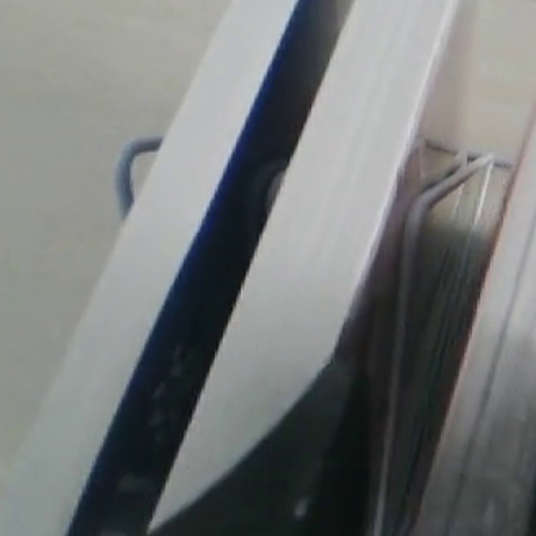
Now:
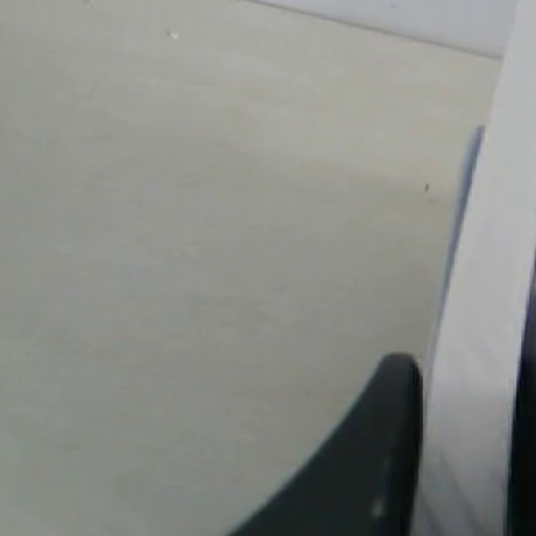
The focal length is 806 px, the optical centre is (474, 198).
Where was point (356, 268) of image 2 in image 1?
hidden
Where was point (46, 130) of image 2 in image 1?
out of view
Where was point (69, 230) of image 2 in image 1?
out of view
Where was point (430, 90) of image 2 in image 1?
out of view
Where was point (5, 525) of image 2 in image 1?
out of view
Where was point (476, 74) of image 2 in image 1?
out of view
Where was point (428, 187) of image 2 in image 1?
hidden
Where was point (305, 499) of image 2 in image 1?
on the gripper
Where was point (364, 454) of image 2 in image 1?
on the gripper
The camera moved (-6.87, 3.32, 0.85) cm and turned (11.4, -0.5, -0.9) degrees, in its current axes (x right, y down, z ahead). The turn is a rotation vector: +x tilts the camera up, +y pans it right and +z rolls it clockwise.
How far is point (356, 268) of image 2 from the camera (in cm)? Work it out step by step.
Same point in image 1: hidden, so can't triangulate
Depth by eye ≈ 34.5 cm
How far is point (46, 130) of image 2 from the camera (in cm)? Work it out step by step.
Same point in image 1: out of view, so can't triangulate
Depth by eye ≈ 37.8 cm
